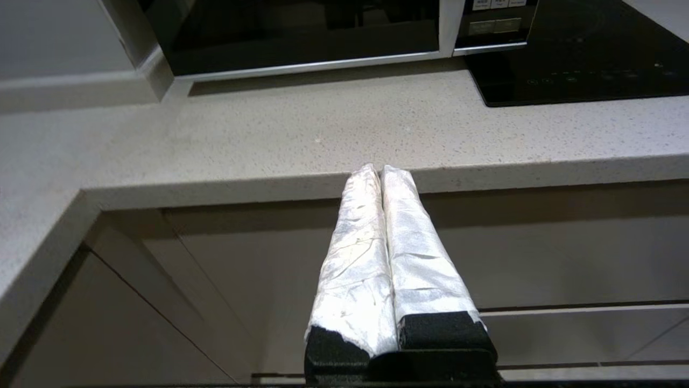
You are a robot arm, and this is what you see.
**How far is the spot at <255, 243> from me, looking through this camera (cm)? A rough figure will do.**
approximately 47 cm

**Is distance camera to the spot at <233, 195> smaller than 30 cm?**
no

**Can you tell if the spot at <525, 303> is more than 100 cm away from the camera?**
no

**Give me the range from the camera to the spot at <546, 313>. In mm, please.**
approximately 592 mm

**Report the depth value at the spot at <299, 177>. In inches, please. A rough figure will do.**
approximately 15 in

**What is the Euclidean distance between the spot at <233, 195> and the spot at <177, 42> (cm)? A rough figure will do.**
approximately 22 cm

